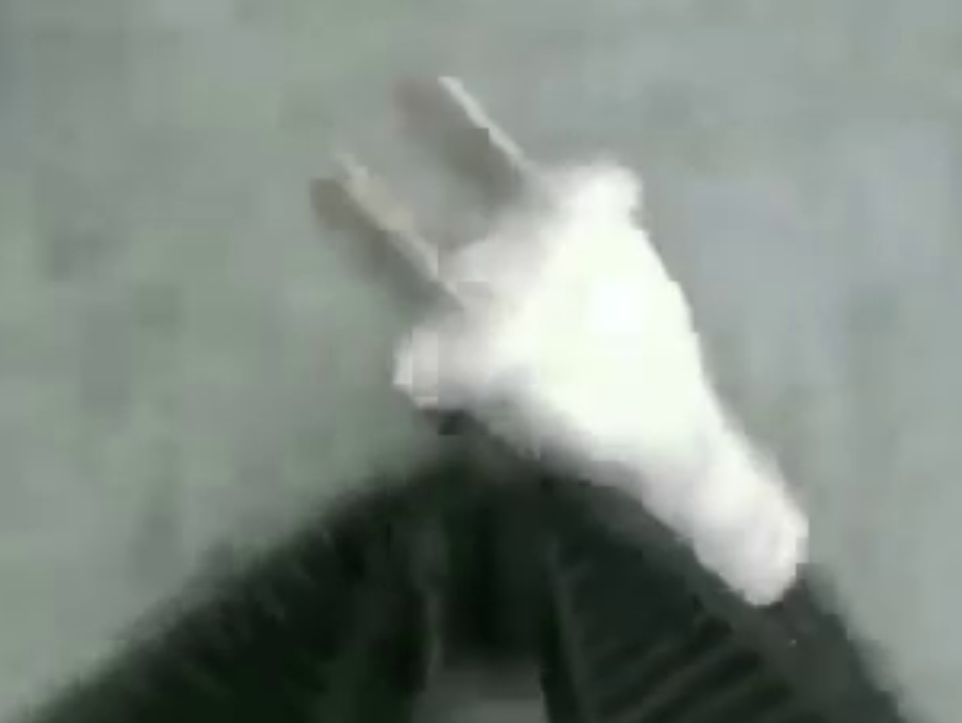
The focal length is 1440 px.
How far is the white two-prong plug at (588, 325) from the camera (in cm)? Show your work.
Real size ≈ 2.0 cm
Edges: (516, 453), (644, 228)
Apparent size = √((644 - 516)² + (453 - 228)²) = 259 px
Depth = focal length × real size / apparent size = 1440 × 2.0 / 259 = 11.1 cm
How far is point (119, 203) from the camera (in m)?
0.099
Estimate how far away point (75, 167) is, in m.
0.098
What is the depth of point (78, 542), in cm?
9.7
